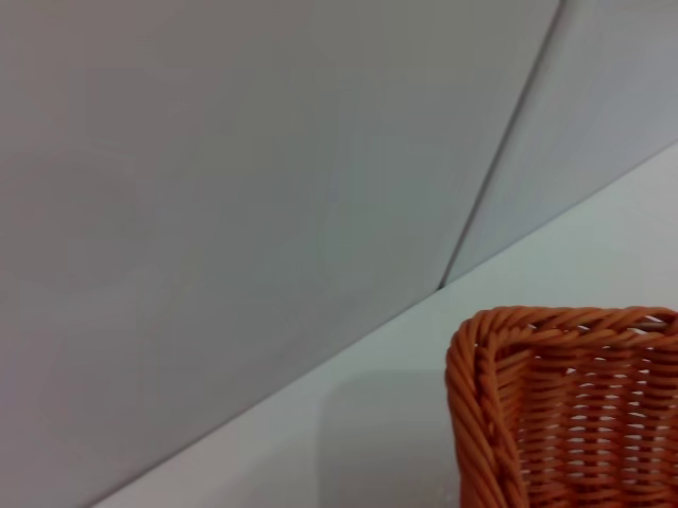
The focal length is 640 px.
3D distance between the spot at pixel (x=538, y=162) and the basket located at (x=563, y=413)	135 mm
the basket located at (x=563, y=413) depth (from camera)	262 mm
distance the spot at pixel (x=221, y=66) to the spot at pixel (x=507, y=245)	275 mm
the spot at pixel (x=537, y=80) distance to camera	274 mm
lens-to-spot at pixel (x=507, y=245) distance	390 mm
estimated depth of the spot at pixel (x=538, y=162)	336 mm
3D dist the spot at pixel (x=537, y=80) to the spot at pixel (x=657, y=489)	178 mm
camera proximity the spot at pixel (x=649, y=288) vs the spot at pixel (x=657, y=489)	the spot at pixel (x=657, y=489)
